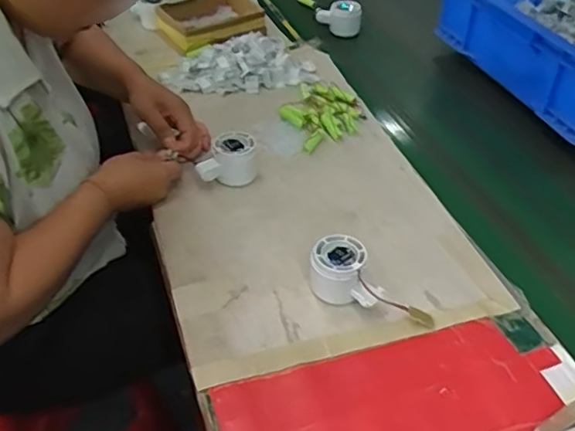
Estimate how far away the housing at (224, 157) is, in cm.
76.6
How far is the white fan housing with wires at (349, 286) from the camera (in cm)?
60.8
